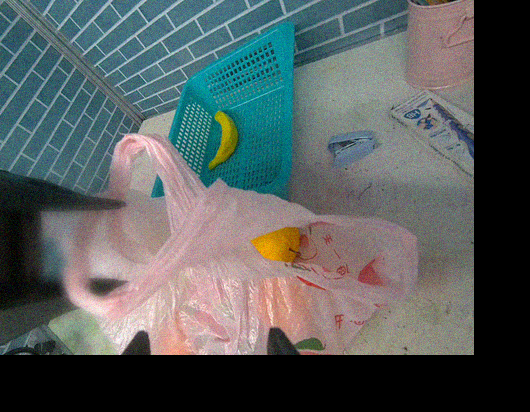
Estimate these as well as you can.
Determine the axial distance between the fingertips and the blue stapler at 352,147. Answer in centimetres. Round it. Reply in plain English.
29 cm more.

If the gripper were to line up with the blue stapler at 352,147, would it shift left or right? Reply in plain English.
Should be right.

